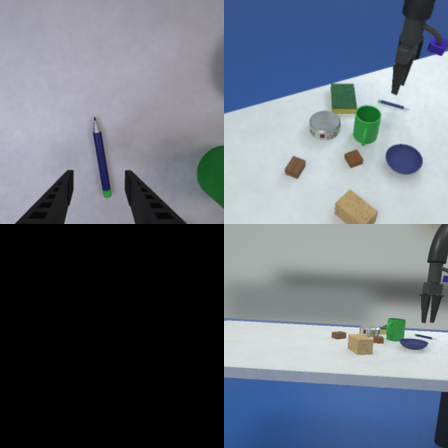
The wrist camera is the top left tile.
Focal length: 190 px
Estimate depth: the surface at x=104, y=45.
(1) 4.7 cm (2) 21.5 cm (3) 10.1 cm
(2)
Give me the range from the camera to the pen @ x=101, y=160.
(1) 21.7 cm (2) 5.7 cm (3) 11.1 cm
(1)
depth from camera for the surface at x=191, y=209
(1) 53.0 cm (2) 78.2 cm (3) 35.9 cm (4) 24.3 cm
(4)
Along the viewing direction, how far away is the surface at x=50, y=87?
(1) 4.0 cm (2) 21.4 cm (3) 7.0 cm (4) 12.2 cm
(2)
Could you estimate how far the surface at x=81, y=31 is from the camera?
(1) 11.9 cm (2) 21.2 cm (3) 6.7 cm
(2)
How far does the camera sit from the surface at x=101, y=129?
(1) 47.4 cm (2) 22.4 cm
(2)
